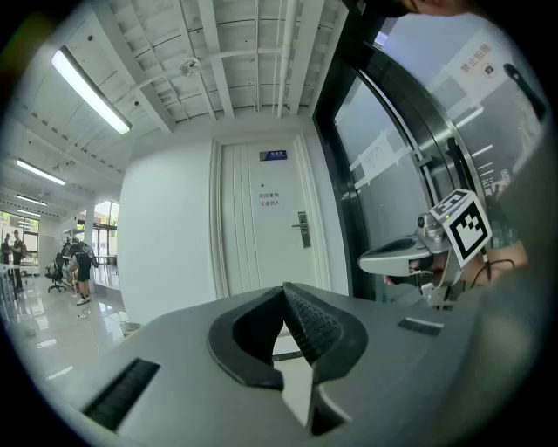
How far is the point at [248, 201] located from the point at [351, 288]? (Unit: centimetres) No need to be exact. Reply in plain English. Around 125 centimeters.
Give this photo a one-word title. Doorway
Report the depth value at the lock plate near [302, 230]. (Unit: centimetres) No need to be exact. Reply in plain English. Depth: 119 centimeters.
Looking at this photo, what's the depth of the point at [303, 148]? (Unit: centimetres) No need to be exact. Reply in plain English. I'd estimate 130 centimeters.
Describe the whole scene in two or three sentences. A wide fisheye view looks past dark gripper fingers toward a closed white door with a metal handle and a small blue sign. On the right are dark-framed glass panels and a device carrying a black-and-white marker cube. On the left, a bright room with a shiny floor and ceiling strip lights stretches back to several people in the distance.
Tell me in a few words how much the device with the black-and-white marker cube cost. Can't tell its price from a photo.
